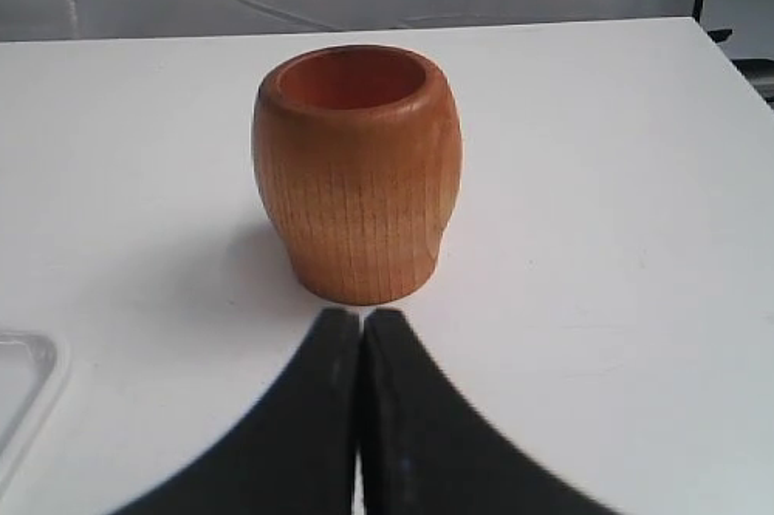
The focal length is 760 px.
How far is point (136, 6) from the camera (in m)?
0.766
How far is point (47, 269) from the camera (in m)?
0.430
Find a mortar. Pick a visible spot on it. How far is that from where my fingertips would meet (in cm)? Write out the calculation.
Where the fingertips would meet: at (359, 404), depth ~ 12.0 cm
Mortar: at (359, 173), depth ~ 34.1 cm
Ahead = object depth - fingertip depth = 34.1 - 12.0 = 22.1 cm
Right of the fingertips ~ 0.3 cm
Down from the fingertips ~ -4.1 cm
Distance = sqrt(ahead**2 + right**2 + down**2) = sqrt(22.1**2 + 0.3**2 + (-4.1)**2) = 22.5 cm
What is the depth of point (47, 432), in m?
0.338
